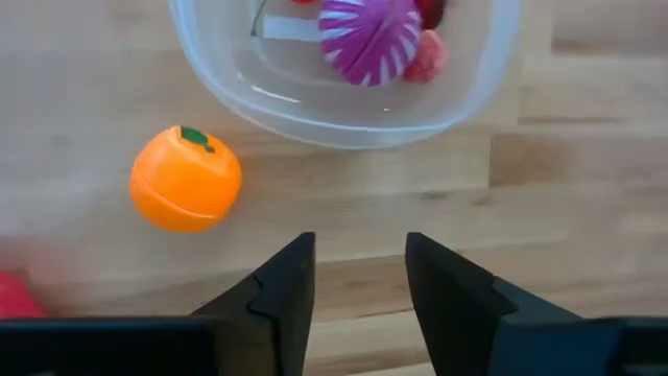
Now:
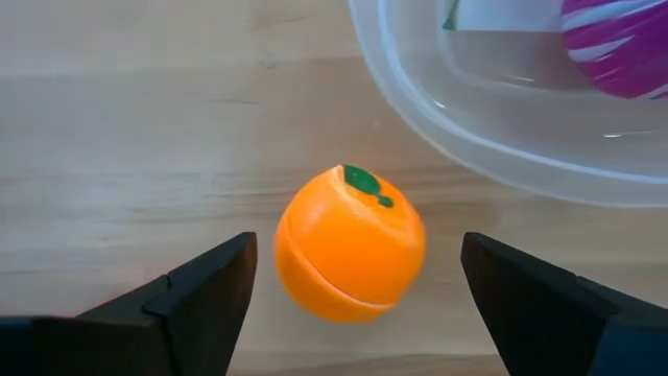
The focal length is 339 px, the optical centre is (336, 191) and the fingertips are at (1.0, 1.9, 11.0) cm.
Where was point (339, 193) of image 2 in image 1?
[173, 143]
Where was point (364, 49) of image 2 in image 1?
[182, 41]
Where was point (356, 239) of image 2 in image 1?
[185, 171]
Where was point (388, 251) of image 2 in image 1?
[209, 179]
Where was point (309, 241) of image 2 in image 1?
[152, 175]
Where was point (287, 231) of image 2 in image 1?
[137, 170]
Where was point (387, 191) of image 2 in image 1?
[212, 143]
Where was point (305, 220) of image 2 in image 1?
[150, 162]
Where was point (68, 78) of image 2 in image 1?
out of view
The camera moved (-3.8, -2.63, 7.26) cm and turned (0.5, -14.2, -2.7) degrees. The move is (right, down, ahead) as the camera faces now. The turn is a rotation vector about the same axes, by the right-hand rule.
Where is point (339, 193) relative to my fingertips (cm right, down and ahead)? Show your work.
In image 1: (173, 143)
Lens distortion: small
With the camera's turn undone = (173, 143) rotated by (-0.5, 14.2, 2.7) degrees = (269, 145)
Shift in x = 269 - 339 = -70 px
Pixels from centre = 269 - 336 = -67 px
Depth = (focal length × move right - pixels from centre × move ahead) / shift = (339 × (-3.8) - (-67) × 7.26) / (-70) = (-1288.2 - (-486.42)) / (-70) = -801.78 / (-70) = 11.5 cm
Right of the camera = (x - centre x) × depth / focal length = (339 - 336) × 11.5 / 339 = 0.1 cm
Down from the camera = (y - centre y) × depth / focal length = (193 - 191) × 11.5 / 339 = 0.1 cm
Offset = (right, down, depth) - fingertips = (0.1, 0.1, 11.5) - (1.0, 1.9, 11.0) = (-0.9, -1.8, 0.5) cm
Between the fingers? maybe
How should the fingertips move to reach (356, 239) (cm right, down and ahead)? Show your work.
In image 1: (185, 171)
Lens distortion: small
With the camera's turn undone = (185, 171) rotated by (-0.5, 14.2, 2.7) degrees = (278, 171)
Shift in x = 278 - 356 = -78 px
Pixels from centre = 278 - 336 = -58 px
Depth = (focal length × move right - pixels from centre × move ahead) / shift = (339 × (-3.8) - (-58) × 7.26) / (-78) = (-1288.2 - (-421.08)) / (-78) = -867.12 / (-78) = 11.1 cm
Right of the camera = (x - centre x) × depth / focal length = (356 - 336) × 11.1 / 339 = 0.7 cm
Down from the camera = (y - centre y) × depth / focal length = (239 - 191) × 11.1 / 339 = 1.6 cm
Offset = (right, down, depth) - fingertips = (0.7, 1.6, 11.1) - (1.0, 1.9, 11.0) = (-0.3, -0.3, 0.1) cm
Between the fingers? yes
